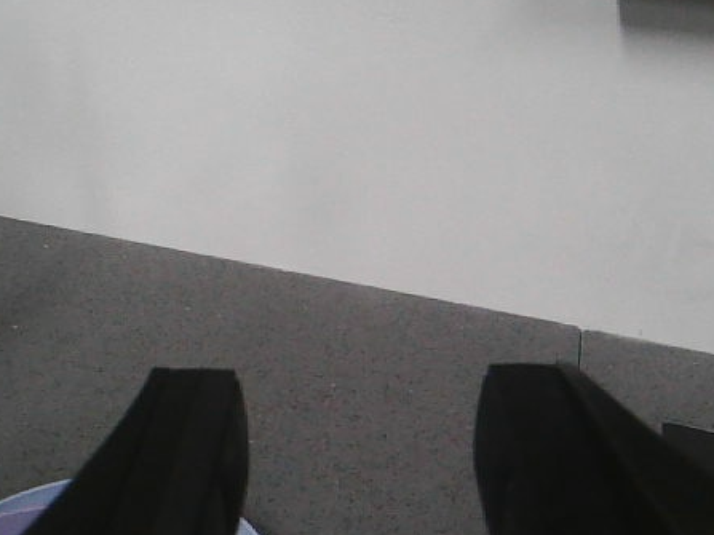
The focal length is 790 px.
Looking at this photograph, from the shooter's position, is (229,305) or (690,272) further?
(229,305)

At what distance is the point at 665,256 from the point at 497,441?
1.939 ft

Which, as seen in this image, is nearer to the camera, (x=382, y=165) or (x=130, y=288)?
(x=382, y=165)

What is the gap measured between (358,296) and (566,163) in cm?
22.2

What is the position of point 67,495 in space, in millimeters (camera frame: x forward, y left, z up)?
(84, 30, -23)

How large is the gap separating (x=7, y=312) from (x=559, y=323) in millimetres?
479

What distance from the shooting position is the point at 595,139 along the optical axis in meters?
0.61

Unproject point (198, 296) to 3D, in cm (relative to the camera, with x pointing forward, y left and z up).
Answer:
(72.0, 14.3, -2.6)

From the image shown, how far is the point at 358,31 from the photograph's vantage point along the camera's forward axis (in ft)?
2.04

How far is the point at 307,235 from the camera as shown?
736 mm

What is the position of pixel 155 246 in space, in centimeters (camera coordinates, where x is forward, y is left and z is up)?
(79.1, 20.0, 2.1)

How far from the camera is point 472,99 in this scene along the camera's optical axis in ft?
2.05

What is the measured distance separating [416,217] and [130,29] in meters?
0.30

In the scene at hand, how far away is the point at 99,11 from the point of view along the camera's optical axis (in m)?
0.68

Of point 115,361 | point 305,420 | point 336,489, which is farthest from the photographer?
point 115,361

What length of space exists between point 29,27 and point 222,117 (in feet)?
0.64

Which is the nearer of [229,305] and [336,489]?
[336,489]

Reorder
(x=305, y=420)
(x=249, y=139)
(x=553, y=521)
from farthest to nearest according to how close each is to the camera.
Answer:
(x=249, y=139)
(x=305, y=420)
(x=553, y=521)

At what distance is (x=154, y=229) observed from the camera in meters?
0.78

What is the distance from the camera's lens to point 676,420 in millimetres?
607

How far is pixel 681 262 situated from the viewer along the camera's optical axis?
0.65 metres

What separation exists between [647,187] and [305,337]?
0.30 meters

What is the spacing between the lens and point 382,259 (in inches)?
28.65
